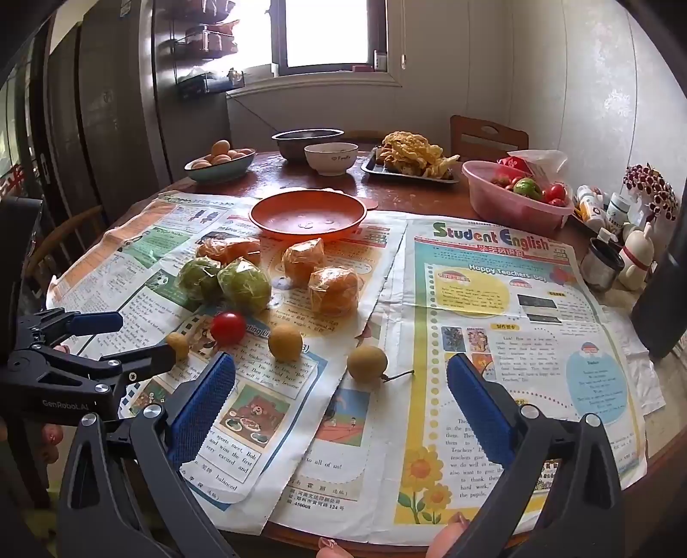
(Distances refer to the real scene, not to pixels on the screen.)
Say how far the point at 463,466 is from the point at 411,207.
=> 37 centimetres
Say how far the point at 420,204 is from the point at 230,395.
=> 39 centimetres
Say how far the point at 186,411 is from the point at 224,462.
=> 10 centimetres
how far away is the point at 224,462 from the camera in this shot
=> 13 centimetres
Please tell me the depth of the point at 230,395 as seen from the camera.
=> 17 centimetres
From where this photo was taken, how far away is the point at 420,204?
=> 41 centimetres
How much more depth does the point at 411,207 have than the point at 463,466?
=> 28 centimetres
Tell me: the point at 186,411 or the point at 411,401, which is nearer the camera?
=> The point at 186,411
